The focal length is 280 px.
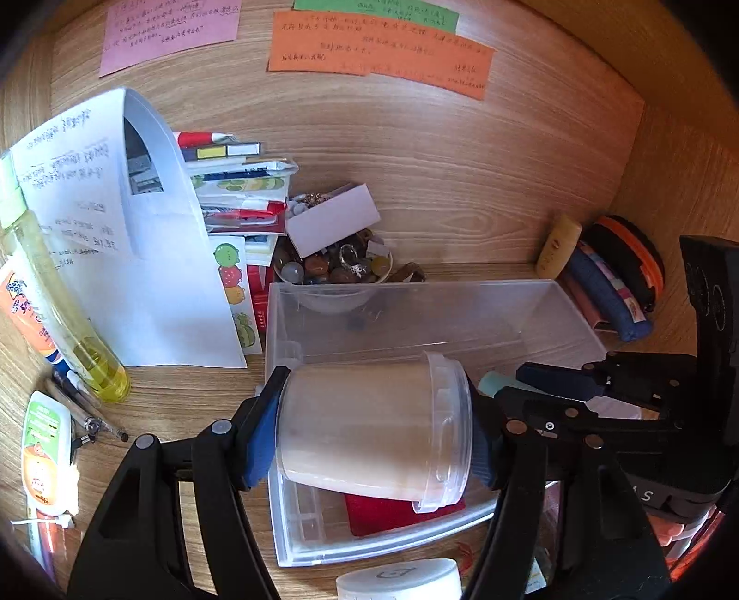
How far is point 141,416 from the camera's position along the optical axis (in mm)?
161

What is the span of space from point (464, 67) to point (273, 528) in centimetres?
35.8

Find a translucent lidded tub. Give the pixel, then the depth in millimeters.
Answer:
(369,429), 85 millimeters

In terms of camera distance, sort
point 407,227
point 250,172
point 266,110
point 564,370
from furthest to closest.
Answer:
point 407,227 > point 266,110 > point 250,172 > point 564,370

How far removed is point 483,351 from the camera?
0.26 meters

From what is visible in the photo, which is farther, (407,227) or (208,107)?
(407,227)

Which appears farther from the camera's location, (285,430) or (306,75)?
(306,75)

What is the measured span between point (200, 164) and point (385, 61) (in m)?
0.18

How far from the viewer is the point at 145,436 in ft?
0.20

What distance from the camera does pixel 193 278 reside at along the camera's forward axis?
15.0cm

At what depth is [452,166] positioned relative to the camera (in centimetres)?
27.3

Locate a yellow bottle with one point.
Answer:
[93, 364]

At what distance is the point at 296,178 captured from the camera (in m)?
0.25

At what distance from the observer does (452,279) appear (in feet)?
1.11

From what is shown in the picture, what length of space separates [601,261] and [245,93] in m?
0.48

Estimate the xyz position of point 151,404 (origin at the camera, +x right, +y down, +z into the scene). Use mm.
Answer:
(-181, 88, 172)

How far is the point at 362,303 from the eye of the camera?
21.0 cm

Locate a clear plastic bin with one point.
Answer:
(462, 318)

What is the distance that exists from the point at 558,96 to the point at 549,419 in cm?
34.7

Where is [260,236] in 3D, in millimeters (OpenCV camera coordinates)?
(-73, -42, 179)
